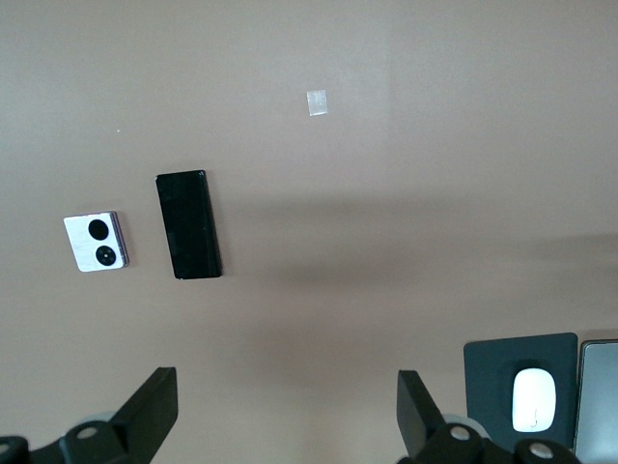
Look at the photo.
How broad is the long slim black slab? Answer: It measures about 7.3 centimeters.
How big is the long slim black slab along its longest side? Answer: It's 15.5 centimeters long.
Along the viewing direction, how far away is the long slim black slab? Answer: The depth is 53.7 centimeters.
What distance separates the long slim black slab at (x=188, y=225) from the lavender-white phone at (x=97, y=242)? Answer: Somewhere around 14.4 centimeters.
